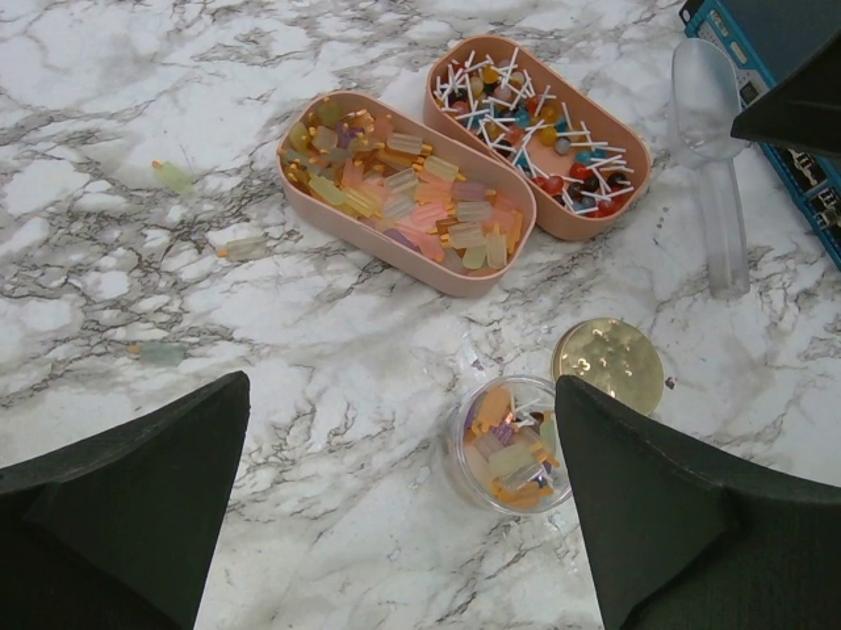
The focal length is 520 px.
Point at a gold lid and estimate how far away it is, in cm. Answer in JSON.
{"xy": [609, 365], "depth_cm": 38.4}
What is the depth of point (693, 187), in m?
0.461
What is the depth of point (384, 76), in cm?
45.2
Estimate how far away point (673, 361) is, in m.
0.404
